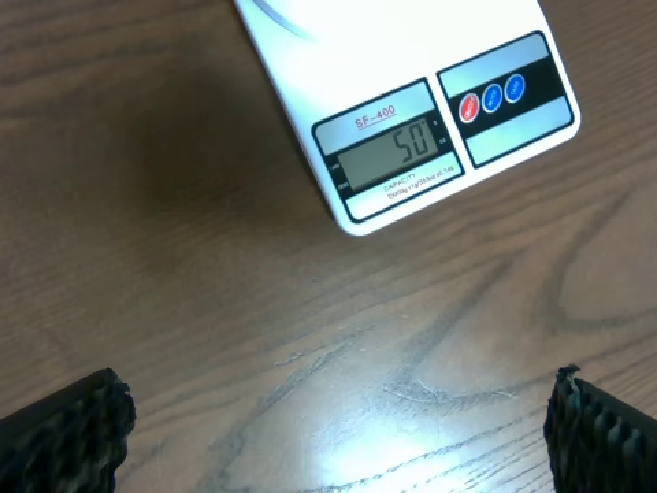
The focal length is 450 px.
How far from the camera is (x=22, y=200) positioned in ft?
0.756

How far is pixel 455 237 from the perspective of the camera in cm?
24.9

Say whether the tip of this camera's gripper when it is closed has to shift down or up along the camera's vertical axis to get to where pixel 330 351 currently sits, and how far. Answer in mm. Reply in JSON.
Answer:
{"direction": "down", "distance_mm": 22}

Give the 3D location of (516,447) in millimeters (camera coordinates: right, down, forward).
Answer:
(106, 113, 245)

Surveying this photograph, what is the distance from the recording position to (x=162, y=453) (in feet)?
0.748

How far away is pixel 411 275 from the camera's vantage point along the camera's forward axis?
24.5 centimetres

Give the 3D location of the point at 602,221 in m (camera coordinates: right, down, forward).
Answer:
(0.163, -0.015, 0.258)

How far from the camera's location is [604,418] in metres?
0.078

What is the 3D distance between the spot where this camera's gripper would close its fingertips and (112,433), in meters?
0.049

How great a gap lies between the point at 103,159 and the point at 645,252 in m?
0.313

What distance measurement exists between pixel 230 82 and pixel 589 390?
0.223m

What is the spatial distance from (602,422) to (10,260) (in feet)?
0.851

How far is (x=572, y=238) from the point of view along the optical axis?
0.837 ft

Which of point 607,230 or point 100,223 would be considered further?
point 607,230

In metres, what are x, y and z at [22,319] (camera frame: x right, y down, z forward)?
(-0.153, 0.037, 0.227)

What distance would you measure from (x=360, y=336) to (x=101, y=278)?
13.8 cm

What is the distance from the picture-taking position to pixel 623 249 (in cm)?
25.8

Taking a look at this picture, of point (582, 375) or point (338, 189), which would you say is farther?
point (582, 375)

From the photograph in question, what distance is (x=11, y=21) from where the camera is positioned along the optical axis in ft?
0.774

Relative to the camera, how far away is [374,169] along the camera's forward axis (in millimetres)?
228

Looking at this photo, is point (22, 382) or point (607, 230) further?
point (607, 230)

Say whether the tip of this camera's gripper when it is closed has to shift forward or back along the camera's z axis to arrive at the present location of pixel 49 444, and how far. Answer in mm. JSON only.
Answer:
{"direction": "back", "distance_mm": 21}

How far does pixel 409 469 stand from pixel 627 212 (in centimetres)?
19.7

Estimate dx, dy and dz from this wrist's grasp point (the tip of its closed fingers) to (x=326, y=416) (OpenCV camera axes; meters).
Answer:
(-0.003, 0.057, 0.141)

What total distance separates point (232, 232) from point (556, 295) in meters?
0.187
